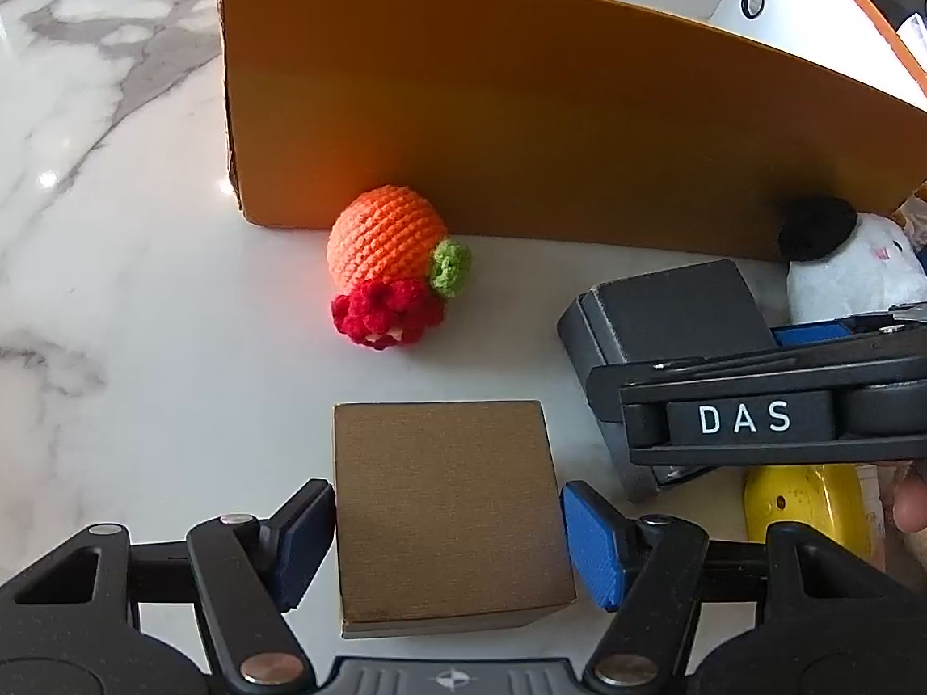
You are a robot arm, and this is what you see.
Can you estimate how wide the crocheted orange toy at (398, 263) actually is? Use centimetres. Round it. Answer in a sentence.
The crocheted orange toy at (398, 263) measures 5 centimetres across.
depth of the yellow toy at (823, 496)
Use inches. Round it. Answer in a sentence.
Looking through the camera, the yellow toy at (823, 496) is about 7 inches away.
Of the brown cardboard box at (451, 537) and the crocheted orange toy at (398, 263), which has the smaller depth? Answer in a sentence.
When the brown cardboard box at (451, 537) and the crocheted orange toy at (398, 263) are compared by distance to the camera, the closer is the brown cardboard box.
